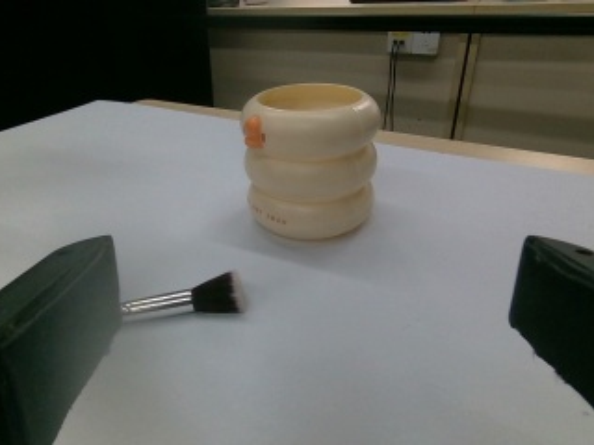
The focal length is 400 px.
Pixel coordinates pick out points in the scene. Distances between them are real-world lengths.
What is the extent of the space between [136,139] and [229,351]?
385 millimetres

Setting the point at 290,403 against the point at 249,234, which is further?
the point at 249,234

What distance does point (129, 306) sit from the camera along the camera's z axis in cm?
23.4

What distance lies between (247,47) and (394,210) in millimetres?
1548

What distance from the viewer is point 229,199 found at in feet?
1.211

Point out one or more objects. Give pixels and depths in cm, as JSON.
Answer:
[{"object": "cream ringed cup", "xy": [312, 158], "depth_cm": 26.8}, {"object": "black makeup brush", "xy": [201, 295], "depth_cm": 23.9}]

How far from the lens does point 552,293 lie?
7.5 cm

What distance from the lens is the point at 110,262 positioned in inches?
3.07

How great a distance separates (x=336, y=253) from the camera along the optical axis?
0.294 metres

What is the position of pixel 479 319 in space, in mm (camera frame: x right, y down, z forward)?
(104, 56, 235)

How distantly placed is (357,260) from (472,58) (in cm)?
133.8

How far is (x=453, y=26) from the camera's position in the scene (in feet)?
3.308

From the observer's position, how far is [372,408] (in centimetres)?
18.8

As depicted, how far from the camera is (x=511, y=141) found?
56.20 inches

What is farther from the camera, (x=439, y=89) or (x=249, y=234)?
(x=439, y=89)

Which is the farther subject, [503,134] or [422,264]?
[503,134]

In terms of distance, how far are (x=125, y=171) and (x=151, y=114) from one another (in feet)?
0.715

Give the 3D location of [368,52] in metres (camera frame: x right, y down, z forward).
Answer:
(0.260, -0.623, 1.484)
